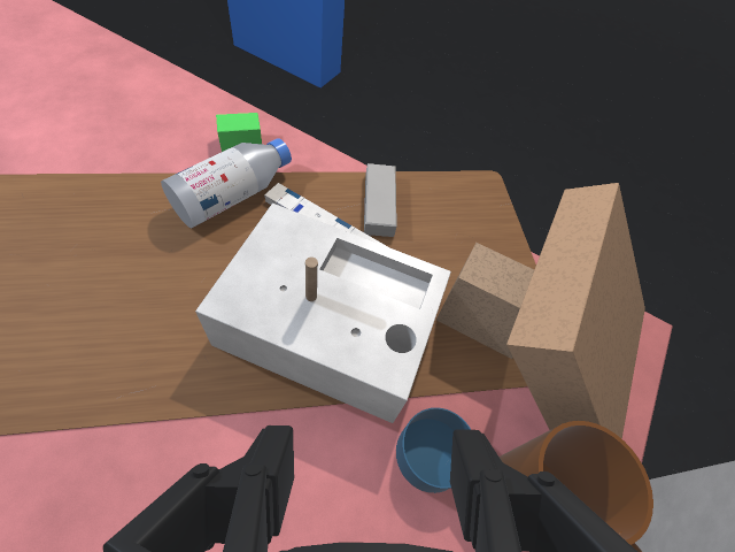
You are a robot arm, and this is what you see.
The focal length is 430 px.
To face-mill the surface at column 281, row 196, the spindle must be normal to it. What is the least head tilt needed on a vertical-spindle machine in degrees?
1°
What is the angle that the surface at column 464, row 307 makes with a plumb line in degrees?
0°
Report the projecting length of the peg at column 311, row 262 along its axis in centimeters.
5.0 cm
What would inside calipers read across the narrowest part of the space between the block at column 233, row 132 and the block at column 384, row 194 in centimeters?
13.1 cm
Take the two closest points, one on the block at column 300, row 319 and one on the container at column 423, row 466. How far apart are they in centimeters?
1.0 cm
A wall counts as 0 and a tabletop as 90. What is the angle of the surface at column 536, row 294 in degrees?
50°
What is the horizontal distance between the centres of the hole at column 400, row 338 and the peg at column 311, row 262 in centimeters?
8.0 cm
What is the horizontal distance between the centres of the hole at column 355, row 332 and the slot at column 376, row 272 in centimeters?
6.1 cm
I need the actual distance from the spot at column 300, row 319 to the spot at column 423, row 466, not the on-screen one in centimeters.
15.8 cm
